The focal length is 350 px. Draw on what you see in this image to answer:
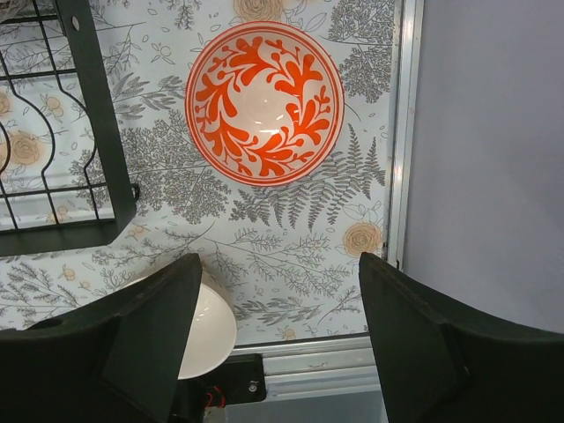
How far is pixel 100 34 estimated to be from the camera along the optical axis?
274mm

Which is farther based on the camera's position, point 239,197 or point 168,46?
point 239,197

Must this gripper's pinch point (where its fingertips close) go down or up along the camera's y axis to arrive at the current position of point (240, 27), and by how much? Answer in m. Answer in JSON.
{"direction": "up", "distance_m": 0.143}

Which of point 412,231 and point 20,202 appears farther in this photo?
point 412,231

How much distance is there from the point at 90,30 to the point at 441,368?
0.966 feet

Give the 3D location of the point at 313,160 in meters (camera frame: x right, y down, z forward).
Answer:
(0.024, -0.042, 0.270)

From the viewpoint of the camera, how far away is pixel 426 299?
0.09 metres

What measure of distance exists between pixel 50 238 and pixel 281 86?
0.23 meters

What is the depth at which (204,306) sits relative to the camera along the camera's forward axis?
36.7 cm

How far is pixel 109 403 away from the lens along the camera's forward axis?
7.3 cm

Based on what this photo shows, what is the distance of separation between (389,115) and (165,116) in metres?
0.20

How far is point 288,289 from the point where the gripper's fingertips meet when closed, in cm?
23.6

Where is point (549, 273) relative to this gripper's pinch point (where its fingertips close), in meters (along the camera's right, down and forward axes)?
(0.160, 0.015, 0.054)

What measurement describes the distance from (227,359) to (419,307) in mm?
368

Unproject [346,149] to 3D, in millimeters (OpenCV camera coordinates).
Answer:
(60, -62, 324)

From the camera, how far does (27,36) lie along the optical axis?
27.0 centimetres

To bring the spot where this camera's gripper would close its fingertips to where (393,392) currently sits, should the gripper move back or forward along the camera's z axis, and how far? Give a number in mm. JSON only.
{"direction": "back", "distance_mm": 45}

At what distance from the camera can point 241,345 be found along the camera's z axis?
1.322 ft

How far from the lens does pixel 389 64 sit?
11.75 inches

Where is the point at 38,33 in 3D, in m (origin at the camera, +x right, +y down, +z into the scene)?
(-0.192, -0.143, 0.269)

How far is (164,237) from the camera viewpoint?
0.34 m

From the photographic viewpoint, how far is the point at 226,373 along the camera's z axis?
412mm

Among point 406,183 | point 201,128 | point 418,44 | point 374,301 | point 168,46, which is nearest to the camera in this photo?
point 374,301

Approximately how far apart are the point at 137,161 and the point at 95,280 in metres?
0.14

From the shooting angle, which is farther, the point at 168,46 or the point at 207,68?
the point at 168,46

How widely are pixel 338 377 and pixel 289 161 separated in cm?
29.6

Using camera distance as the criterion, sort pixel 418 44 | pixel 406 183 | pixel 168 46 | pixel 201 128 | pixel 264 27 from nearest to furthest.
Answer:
pixel 264 27 → pixel 201 128 → pixel 168 46 → pixel 418 44 → pixel 406 183
